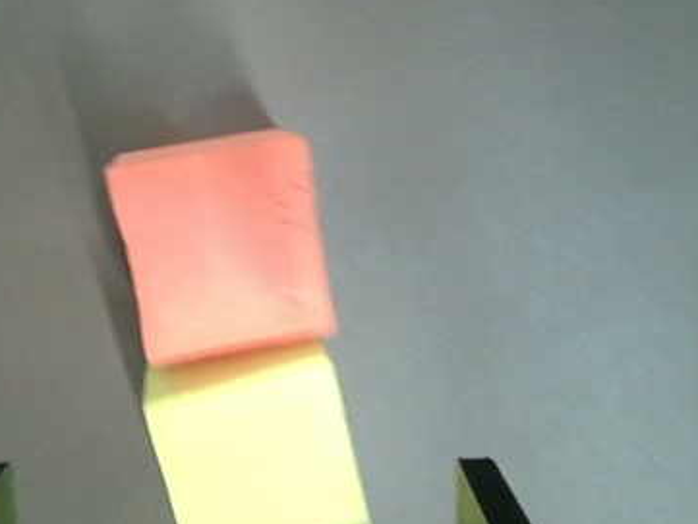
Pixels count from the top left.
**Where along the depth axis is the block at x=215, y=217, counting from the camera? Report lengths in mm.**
About 229 millimetres.

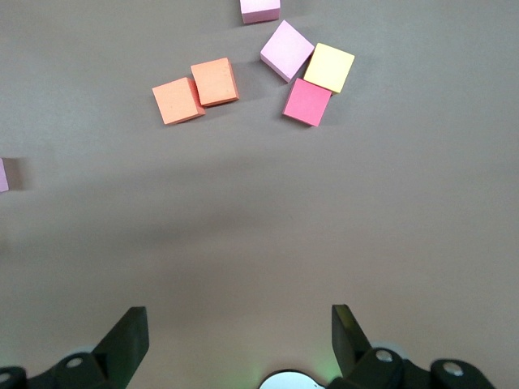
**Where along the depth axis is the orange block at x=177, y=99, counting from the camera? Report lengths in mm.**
About 507 millimetres.

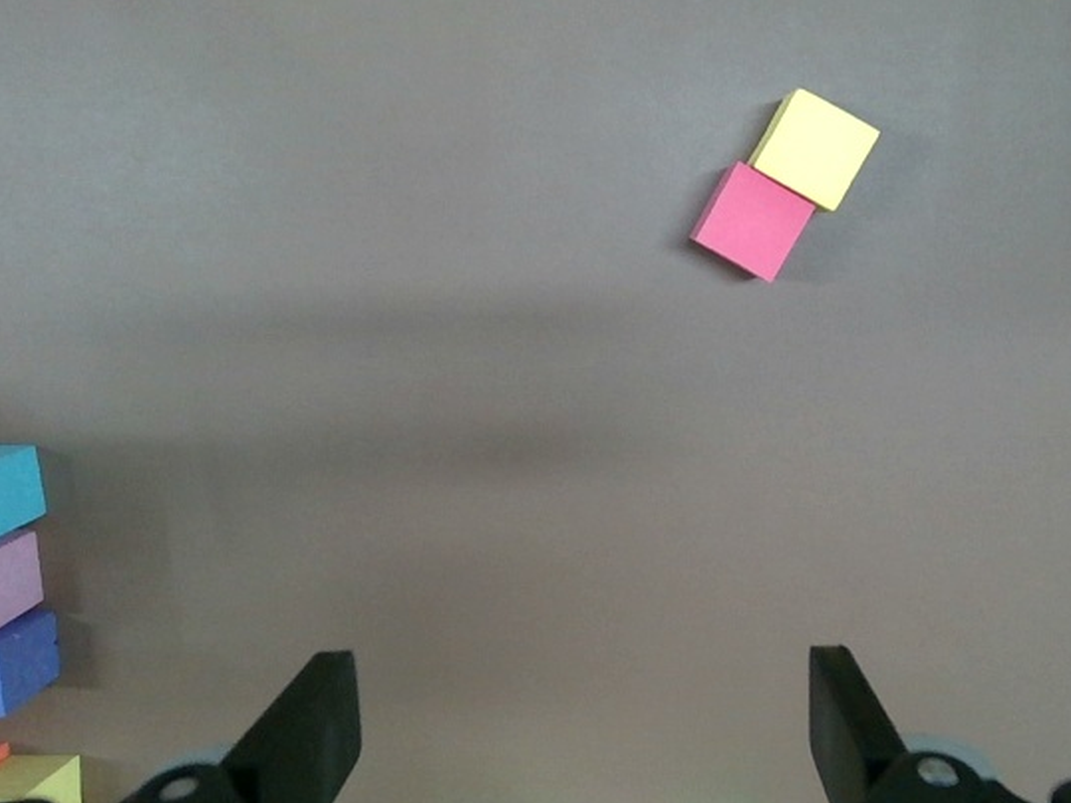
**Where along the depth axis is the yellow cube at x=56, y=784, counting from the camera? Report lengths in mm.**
About 649 millimetres.

